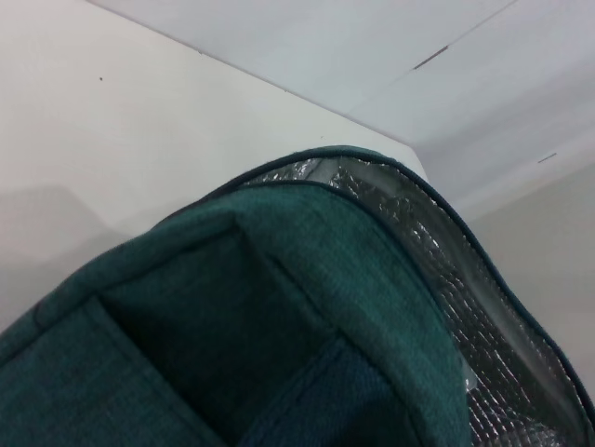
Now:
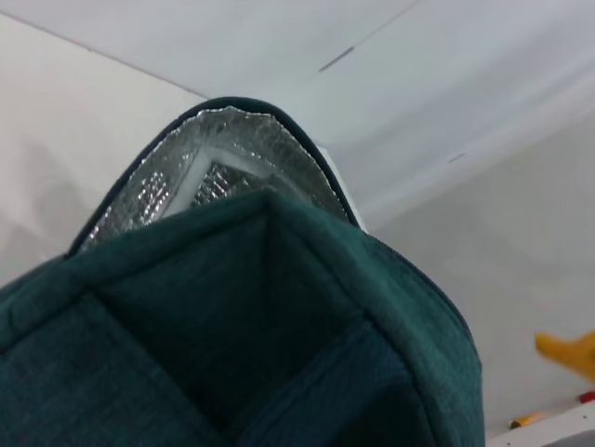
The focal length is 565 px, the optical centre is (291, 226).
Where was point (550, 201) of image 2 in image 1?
out of view
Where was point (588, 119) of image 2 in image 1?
out of view
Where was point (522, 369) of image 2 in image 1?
out of view
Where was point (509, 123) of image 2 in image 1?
out of view
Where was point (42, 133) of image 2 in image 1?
[177, 142]
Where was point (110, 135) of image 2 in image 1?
[231, 143]
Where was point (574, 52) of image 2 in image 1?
out of view
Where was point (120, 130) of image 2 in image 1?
[240, 138]
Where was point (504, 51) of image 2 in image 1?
out of view
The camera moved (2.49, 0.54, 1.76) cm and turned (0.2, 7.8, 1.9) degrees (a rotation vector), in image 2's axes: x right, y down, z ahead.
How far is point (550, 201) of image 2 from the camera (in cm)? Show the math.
Same point in image 1: out of view, so can't triangulate
Depth by eye ≈ 137.7 cm
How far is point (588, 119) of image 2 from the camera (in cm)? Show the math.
Same point in image 1: out of view, so can't triangulate
Depth by eye ≈ 131.7 cm
